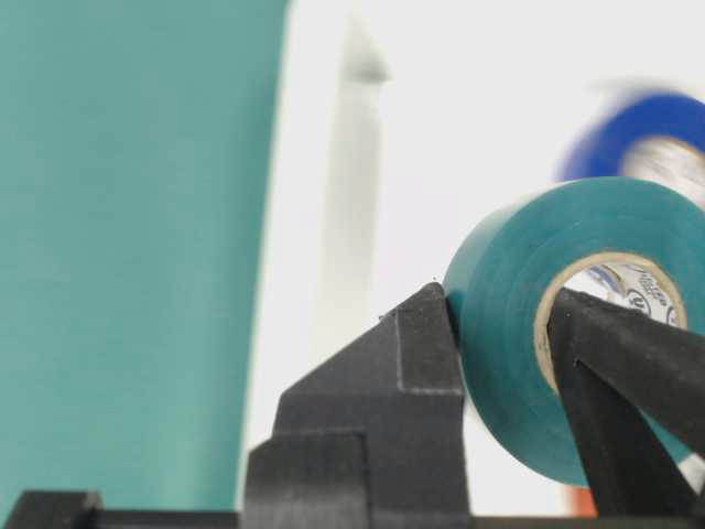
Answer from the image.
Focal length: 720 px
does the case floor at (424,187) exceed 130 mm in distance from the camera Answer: yes
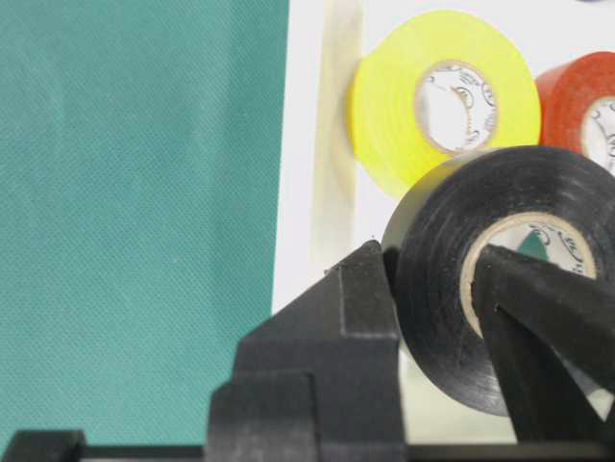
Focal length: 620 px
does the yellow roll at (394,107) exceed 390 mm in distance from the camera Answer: no
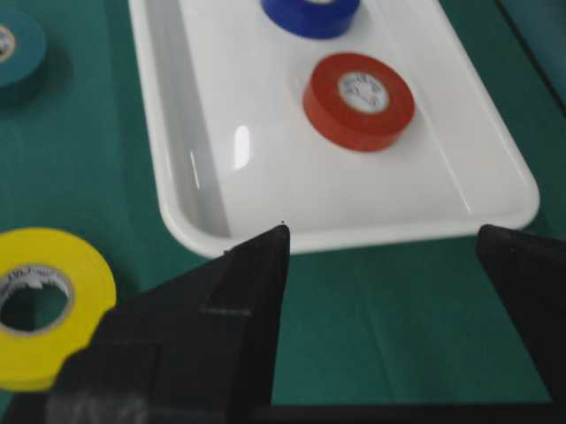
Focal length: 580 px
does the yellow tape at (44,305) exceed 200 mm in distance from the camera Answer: yes
